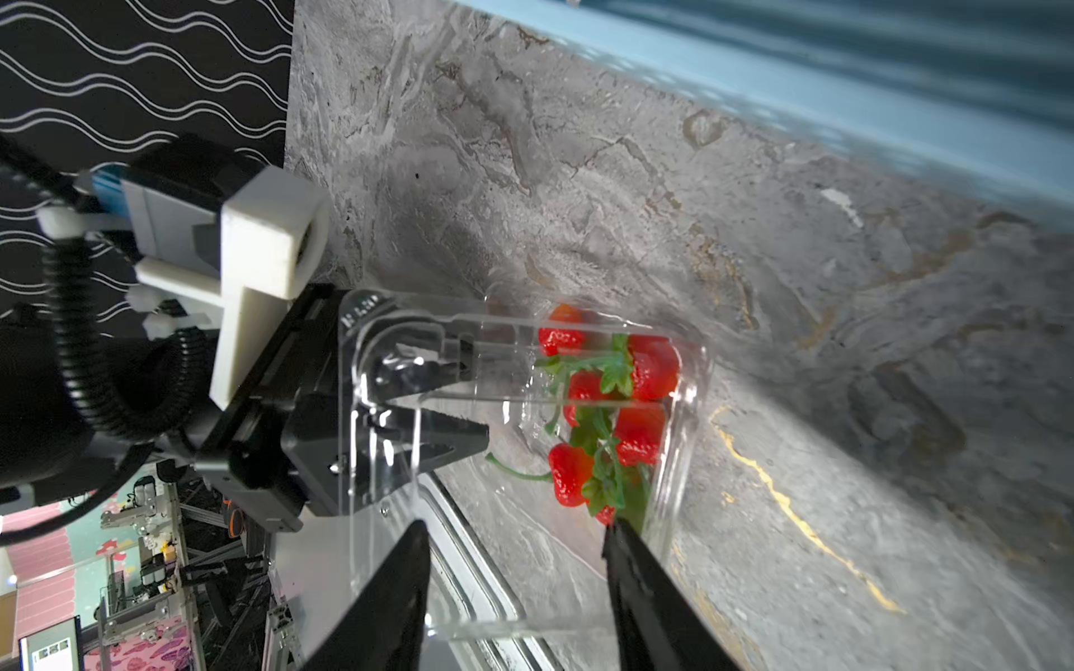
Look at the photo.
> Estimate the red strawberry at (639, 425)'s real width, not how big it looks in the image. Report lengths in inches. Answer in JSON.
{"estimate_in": 0.7}
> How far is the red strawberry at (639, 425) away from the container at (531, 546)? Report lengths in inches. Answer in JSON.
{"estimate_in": 4.5}
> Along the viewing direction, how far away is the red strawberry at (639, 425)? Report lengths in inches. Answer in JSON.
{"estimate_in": 5.7}
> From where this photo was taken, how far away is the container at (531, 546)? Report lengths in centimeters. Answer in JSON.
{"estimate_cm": 21.5}
